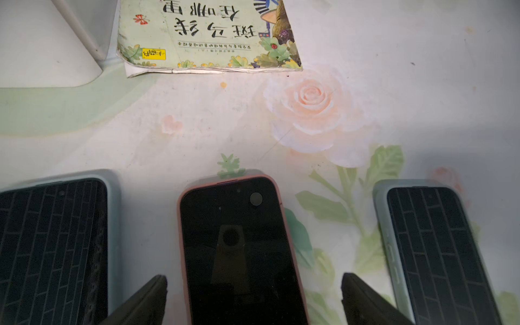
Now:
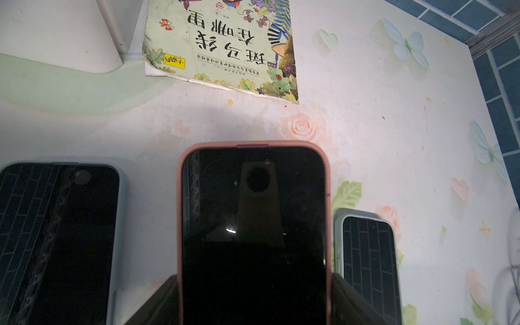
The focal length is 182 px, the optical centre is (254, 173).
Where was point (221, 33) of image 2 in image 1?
[201, 15]
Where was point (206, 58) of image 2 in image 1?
[189, 44]
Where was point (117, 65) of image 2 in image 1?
[96, 73]
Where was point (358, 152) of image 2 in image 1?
[389, 110]
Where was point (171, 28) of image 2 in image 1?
[147, 21]
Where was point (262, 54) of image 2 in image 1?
[250, 27]
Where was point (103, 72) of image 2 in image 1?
[83, 83]
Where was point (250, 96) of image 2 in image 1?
[244, 74]
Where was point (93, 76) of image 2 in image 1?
[73, 90]
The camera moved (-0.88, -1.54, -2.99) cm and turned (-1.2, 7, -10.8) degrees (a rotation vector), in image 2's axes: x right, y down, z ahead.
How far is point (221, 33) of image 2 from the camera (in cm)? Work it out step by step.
Match in image 1: (201, 15)
Lens distortion: small, but non-square pixels can throw off triangulation
Depth by eye ≈ 20.6 cm
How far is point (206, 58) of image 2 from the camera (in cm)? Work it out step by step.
Match in image 1: (189, 44)
Lens distortion: small, but non-square pixels can throw off triangulation
Depth by eye ≈ 19.1 cm
